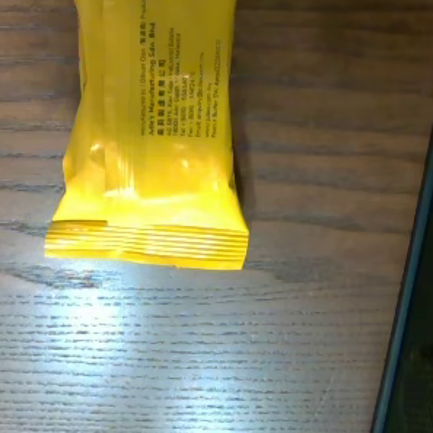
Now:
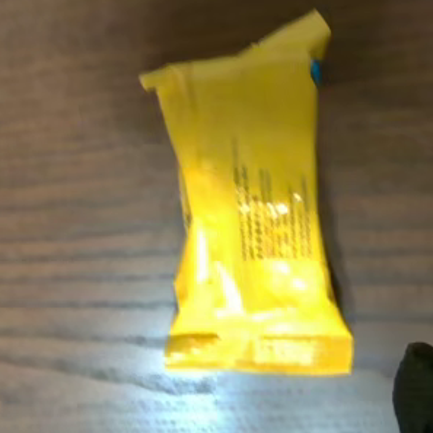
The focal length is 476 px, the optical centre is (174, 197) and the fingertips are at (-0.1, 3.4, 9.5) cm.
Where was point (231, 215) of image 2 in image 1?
[131, 80]
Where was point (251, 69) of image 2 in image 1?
out of view
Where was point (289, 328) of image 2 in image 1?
[183, 219]
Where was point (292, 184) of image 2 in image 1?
[204, 52]
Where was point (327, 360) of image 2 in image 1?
[220, 256]
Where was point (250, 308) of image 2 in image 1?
[143, 192]
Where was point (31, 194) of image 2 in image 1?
out of view
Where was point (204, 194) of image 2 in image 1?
[103, 51]
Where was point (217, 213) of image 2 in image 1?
[117, 76]
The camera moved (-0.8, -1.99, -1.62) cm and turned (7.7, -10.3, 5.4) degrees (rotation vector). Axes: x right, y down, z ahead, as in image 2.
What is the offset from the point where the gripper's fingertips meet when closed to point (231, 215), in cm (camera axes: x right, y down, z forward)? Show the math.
In image 1: (131, 80)
Lens distortion: small
Without the rotation = (131, 80) rotated by (-7.7, 10.3, -5.4) degrees = (209, 147)
Shift in y = 147 - 215 = -68 px
Pixels from centre = 147 - 197 = -50 px
Depth = (focal length * move down - pixels from centre * move ahead) / shift = (476 * (-1.99) - (-50) * (-1.62)) / (-68) = (-947.24 - 81) / (-68) = -1028.24 / (-68) = 15.1 cm
Right of the camera = (x - centre x) * depth / focal length = (231 - 174) * 15.1 / 476 = 1.8 cm
Down from the camera = (y - centre y) * depth / focal length = (215 - 197) * 15.1 / 476 = 0.6 cm
From the fingertips = (right, down, depth) - fingertips = (1.8, 0.6, 15.1) - (-0.1, 3.4, 9.5) = (1.9, -2.8, 5.6) cm
Between the fingers? no
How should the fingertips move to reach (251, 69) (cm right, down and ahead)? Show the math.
In image 1: out of view, so can't triangulate
Depth ~ 14.8 cm
Right of the camera = (x - centre x) * depth / focal length = (251 - 174) * 14.8 / 476 = 2.4 cm
Down from the camera = (y - centre y) * depth / focal length = (69 - 197) * 14.8 / 476 = -4.0 cm
From the fingertips = (right, down, depth) - fingertips = (2.4, -4.0, 14.8) - (-0.1, 3.4, 9.5) = (2.5, -7.4, 5.3) cm
Between the fingers? no
